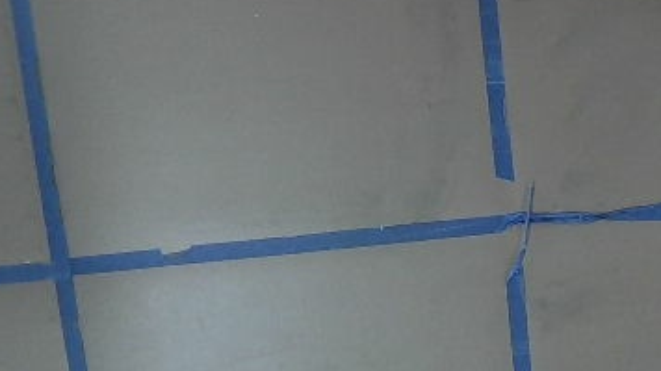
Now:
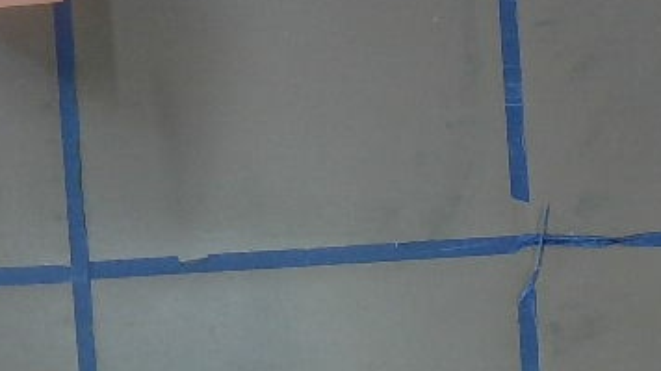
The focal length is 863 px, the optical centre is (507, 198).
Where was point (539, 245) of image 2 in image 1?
[525, 224]
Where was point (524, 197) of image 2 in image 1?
[509, 176]
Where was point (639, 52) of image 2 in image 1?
[621, 25]
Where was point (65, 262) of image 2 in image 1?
[45, 259]
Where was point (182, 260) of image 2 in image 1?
[165, 253]
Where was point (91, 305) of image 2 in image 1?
[75, 301]
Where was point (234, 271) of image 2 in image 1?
[219, 262]
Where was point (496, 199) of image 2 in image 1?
[481, 179]
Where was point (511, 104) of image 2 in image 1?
[492, 83]
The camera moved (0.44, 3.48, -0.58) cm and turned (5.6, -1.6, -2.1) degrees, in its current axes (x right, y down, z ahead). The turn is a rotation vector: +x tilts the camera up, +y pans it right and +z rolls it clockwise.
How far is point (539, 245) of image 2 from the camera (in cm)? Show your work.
Match in image 1: (525, 224)
Lens distortion: small
Corrected for the turn = (525, 224) rotated by (-5.6, 1.6, 2.1) degrees = (547, 310)
Disparity in y = 310 - 245 = 65 px
Pixels from centre = 310 - 198 = 112 px
Depth = (focal length × move down - pixels from centre × move ahead) / disparity = (863 × 3.48 - 112 × (-0.58)) / 65 = (3003.24 - (-64.96)) / 65 = 3068.2 / 65 = 47.2 cm
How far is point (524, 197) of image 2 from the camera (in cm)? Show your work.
Match in image 1: (509, 176)
Lens distortion: small
Corrected for the turn = (509, 176) rotated by (-5.6, 1.6, 2.1) degrees = (532, 261)
Disparity in y = 261 - 197 = 64 px
Pixels from centre = 261 - 198 = 63 px
Depth = (focal length × move down - pixels from centre × move ahead) / disparity = (863 × 3.48 - 63 × (-0.58)) / 64 = (3003.24 - (-36.54)) / 64 = 3039.78 / 64 = 47.5 cm
